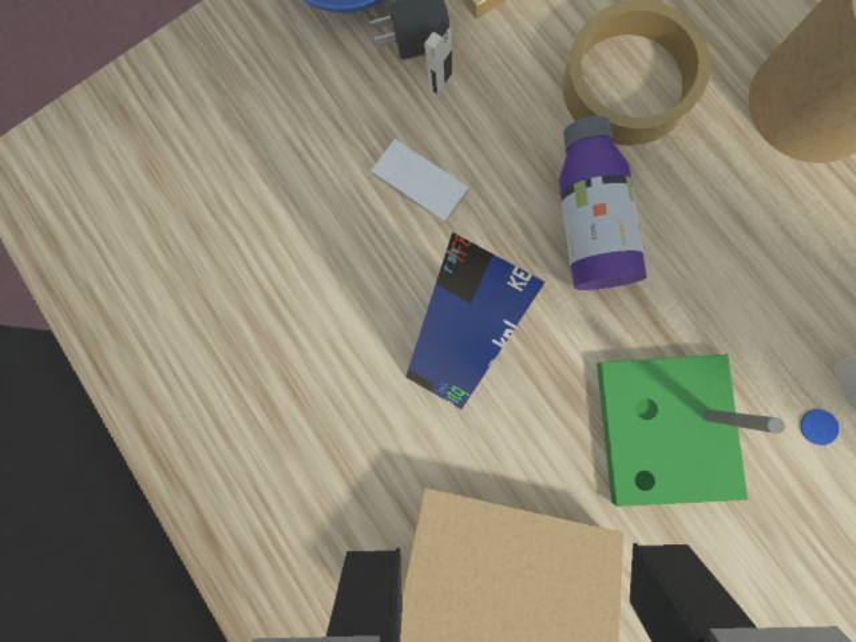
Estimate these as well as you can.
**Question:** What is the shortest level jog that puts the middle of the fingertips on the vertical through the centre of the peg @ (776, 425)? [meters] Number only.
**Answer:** 0.146

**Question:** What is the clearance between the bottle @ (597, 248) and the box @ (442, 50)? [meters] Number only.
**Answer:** 0.094

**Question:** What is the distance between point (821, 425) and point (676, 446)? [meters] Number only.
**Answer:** 0.096

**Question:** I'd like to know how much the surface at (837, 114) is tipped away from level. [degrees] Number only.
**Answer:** 89

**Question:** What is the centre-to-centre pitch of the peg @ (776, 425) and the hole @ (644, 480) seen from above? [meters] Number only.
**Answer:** 0.058

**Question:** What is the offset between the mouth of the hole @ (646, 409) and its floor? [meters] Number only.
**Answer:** 0.005

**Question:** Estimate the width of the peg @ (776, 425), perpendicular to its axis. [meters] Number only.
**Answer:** 0.008

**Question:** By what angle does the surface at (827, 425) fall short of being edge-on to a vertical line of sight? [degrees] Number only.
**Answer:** 90

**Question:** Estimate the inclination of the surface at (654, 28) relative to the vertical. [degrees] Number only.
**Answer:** 0

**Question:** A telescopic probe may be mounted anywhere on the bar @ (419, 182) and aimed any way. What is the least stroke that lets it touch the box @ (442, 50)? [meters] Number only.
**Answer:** 0.047

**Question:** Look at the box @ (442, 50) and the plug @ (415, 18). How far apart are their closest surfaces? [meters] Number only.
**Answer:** 0.012

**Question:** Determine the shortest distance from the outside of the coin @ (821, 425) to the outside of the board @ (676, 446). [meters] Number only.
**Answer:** 0.044

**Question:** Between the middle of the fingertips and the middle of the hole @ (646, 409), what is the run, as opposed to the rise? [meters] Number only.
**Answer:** 0.109

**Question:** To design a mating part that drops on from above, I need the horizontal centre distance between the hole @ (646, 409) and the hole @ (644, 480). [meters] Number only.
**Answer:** 0.044

